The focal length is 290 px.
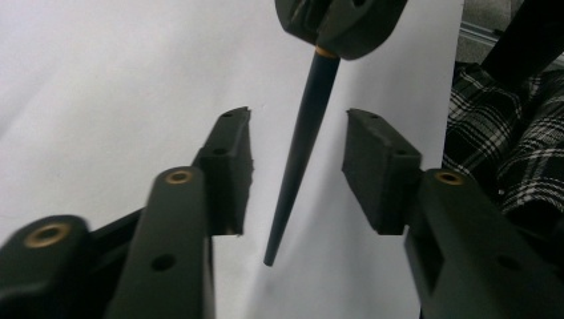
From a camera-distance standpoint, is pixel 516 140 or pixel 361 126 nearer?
pixel 361 126

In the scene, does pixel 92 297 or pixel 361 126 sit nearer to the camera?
pixel 92 297

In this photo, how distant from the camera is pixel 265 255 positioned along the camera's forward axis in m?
0.155

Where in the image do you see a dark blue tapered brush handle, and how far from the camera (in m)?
(302, 146), 0.100 m

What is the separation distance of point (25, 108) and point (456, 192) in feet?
0.786

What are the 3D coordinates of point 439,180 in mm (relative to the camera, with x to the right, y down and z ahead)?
(43, 6, 79)

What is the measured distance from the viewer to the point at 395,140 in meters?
0.091

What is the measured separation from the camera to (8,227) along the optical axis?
0.515 feet

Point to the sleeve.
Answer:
(512,140)

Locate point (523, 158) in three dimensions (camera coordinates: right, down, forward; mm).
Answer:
(146, -1, 173)

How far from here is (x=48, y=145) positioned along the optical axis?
0.176 m

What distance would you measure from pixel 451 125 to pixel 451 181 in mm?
175

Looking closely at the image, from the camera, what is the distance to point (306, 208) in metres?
0.175

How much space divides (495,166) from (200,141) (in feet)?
0.700

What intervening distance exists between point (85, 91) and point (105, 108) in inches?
0.79

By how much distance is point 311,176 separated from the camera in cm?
18.3

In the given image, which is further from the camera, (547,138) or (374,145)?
(547,138)

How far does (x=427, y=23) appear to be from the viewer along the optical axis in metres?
0.242

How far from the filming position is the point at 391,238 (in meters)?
0.172
